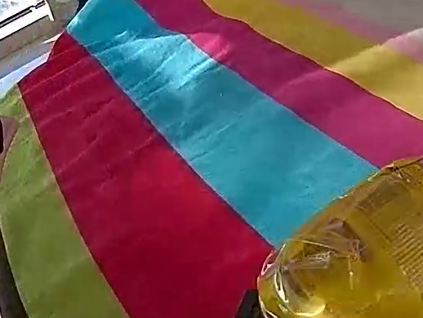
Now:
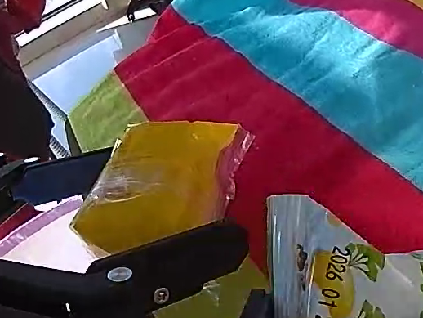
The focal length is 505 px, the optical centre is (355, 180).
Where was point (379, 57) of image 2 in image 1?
[204, 72]
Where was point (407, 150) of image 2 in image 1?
[197, 144]
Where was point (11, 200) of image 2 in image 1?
moved
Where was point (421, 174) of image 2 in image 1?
[200, 162]
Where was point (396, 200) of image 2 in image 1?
[176, 180]
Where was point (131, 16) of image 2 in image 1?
hidden
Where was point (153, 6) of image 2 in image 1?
hidden
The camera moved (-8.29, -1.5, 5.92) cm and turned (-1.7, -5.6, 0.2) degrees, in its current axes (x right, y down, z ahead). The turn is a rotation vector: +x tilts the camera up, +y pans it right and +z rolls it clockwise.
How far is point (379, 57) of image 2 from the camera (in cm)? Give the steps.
Match in image 1: (204, 72)
Lens distortion: too large to triangulate
Estimated depth ≈ 26.9 cm
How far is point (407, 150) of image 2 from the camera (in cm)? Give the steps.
Match in image 1: (197, 144)
Lens distortion: too large to triangulate
Estimated depth ≈ 21.3 cm
